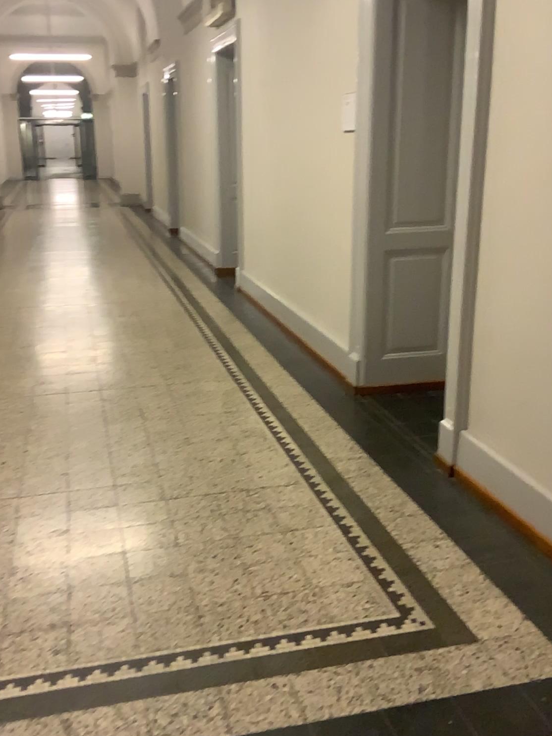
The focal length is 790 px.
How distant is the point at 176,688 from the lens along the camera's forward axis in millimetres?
2216

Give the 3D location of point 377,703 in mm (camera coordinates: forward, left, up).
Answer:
(2153, -271, -899)

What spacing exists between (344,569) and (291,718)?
2.50 ft

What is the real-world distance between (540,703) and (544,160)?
1.80 m

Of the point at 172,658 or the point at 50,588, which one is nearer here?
the point at 172,658

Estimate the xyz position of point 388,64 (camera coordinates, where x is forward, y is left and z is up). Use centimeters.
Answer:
(418, -60, 163)

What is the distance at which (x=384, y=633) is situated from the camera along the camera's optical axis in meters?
2.45

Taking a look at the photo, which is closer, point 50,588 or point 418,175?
point 50,588

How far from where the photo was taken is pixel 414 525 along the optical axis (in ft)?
10.2

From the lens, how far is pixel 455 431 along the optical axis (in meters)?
3.58

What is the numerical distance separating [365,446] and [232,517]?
3.12 ft

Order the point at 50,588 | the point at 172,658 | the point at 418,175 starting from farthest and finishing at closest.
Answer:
the point at 418,175
the point at 50,588
the point at 172,658

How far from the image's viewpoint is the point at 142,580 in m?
2.74

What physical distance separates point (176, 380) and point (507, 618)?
2.75 metres

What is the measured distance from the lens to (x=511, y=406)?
3209mm

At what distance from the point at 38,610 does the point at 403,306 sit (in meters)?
2.80

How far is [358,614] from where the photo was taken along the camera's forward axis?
255 cm

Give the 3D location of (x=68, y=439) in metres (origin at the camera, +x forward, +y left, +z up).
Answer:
(3.96, 1.04, -0.36)

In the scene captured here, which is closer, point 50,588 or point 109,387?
point 50,588

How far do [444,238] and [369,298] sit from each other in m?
0.59

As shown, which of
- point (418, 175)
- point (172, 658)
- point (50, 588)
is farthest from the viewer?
point (418, 175)

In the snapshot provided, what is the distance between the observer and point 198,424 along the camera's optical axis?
4.17 metres

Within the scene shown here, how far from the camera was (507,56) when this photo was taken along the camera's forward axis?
9.80 feet
